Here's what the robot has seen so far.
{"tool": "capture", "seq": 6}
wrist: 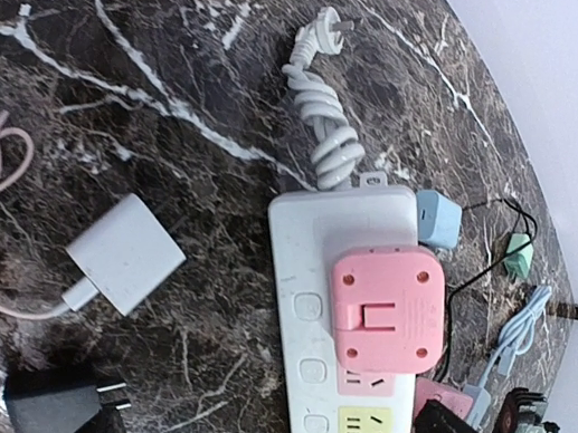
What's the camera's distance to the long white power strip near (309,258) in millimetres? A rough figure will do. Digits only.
201

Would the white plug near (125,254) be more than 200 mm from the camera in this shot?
No

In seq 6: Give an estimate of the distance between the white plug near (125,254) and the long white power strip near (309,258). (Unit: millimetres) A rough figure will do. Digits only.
93

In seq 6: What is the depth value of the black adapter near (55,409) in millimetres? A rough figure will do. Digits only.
140

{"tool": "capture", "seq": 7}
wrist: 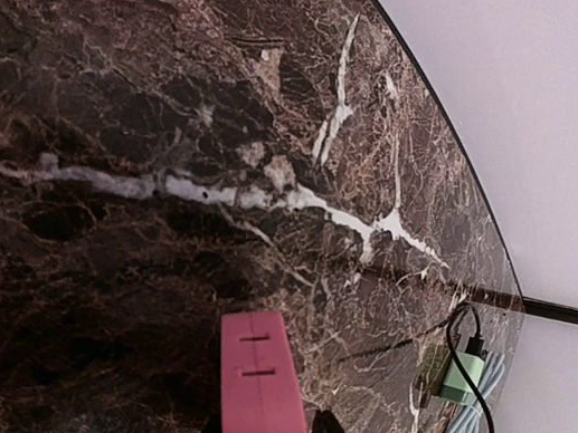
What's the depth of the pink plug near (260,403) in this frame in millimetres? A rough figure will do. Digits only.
68

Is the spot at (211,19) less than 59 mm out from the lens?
No

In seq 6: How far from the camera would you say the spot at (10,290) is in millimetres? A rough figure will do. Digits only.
151

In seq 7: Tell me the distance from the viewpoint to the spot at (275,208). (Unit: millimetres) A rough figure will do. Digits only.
127

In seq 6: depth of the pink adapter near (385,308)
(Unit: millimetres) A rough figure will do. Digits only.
179

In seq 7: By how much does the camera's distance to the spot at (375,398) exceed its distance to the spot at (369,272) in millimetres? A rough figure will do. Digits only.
28

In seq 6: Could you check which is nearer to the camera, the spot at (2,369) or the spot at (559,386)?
spot at (2,369)

